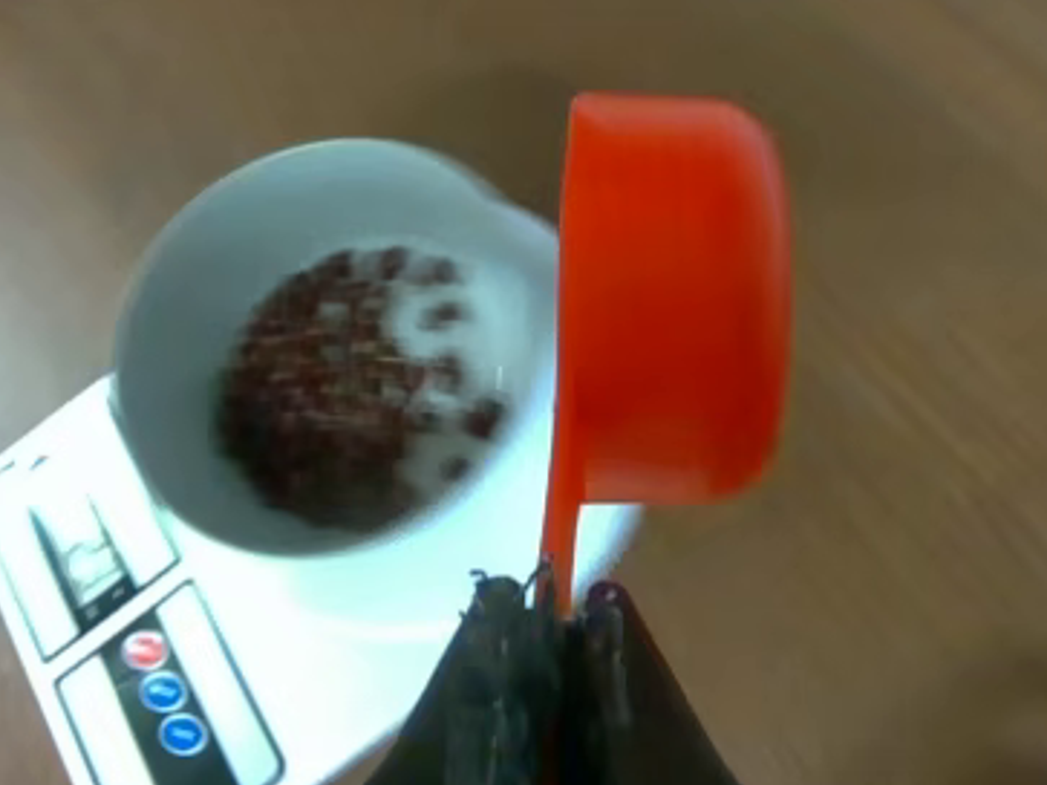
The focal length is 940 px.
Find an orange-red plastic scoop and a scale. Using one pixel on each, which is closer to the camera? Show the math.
Orange-red plastic scoop: pixel (676, 203), depth ≈ 10.1 cm
Scale: pixel (220, 676), depth ≈ 28.4 cm
Compare the depths: 10.1 < 28.4
Closer to the camera: orange-red plastic scoop
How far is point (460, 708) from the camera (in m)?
0.07
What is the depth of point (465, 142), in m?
0.37
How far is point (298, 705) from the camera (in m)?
0.28
